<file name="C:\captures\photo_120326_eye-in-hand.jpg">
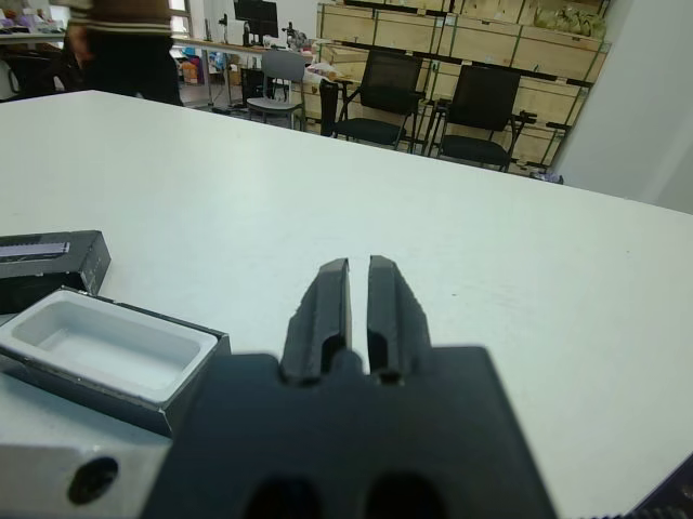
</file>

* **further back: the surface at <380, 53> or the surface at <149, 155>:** the surface at <380, 53>
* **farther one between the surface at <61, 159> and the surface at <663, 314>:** the surface at <61, 159>
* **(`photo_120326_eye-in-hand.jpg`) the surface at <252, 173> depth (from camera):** 43.6 centimetres
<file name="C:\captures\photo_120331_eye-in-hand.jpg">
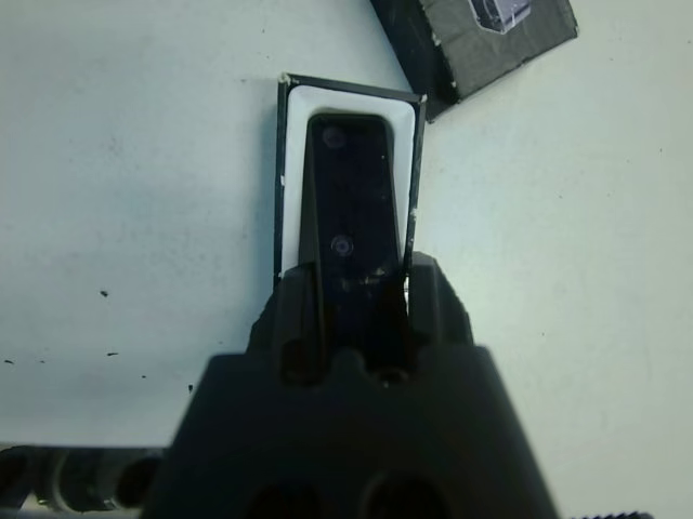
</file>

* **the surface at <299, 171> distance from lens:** 10.4 centimetres
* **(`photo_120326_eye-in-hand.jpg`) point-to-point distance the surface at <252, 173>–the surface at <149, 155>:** 14.8 centimetres
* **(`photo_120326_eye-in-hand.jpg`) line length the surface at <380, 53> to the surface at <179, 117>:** 215.5 centimetres
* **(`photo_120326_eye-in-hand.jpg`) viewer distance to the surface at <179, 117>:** 64.4 centimetres
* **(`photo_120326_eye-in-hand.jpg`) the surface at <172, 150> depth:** 47.7 centimetres
